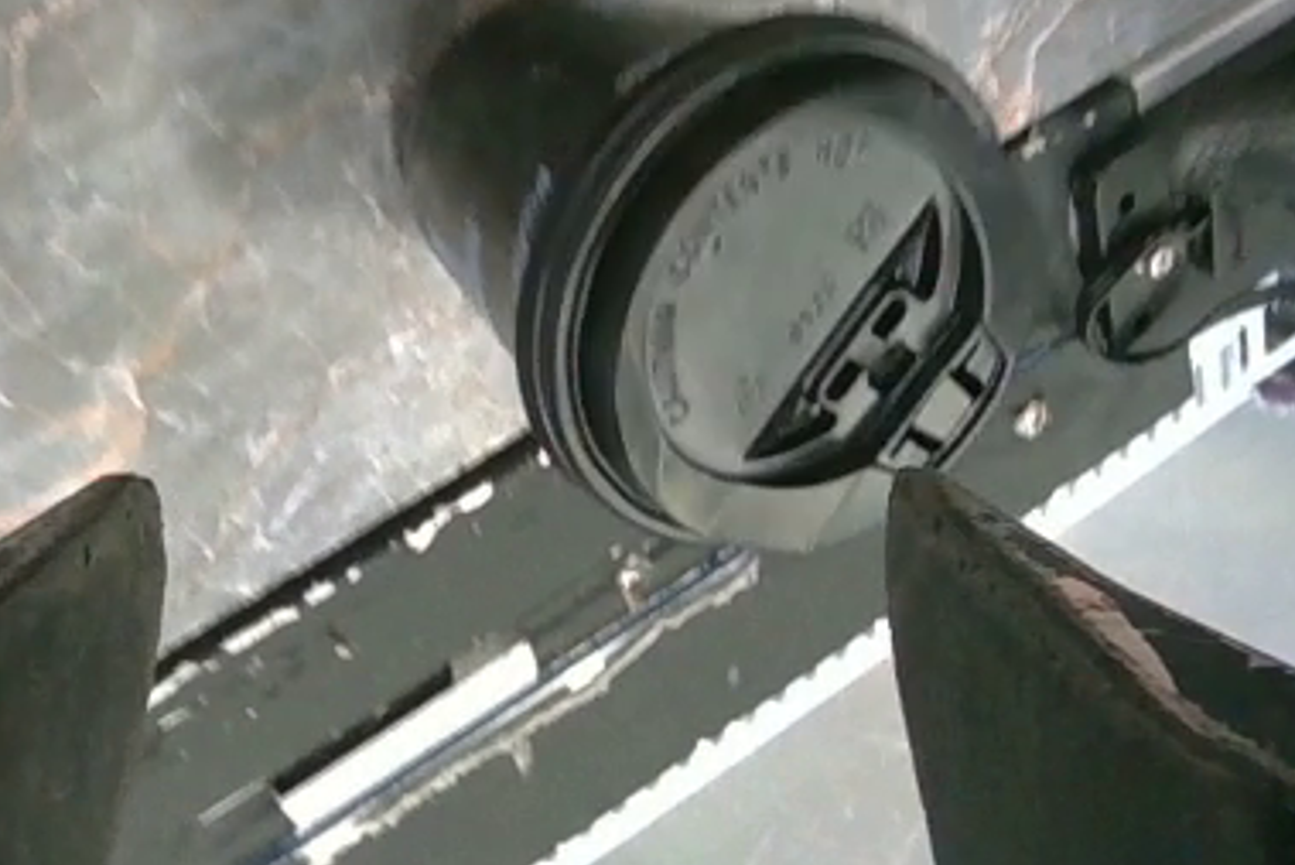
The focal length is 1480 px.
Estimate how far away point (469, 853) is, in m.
0.378
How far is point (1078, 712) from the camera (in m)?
0.097
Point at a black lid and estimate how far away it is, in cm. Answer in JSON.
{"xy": [770, 360], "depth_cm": 22.8}
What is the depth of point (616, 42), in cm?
25.4
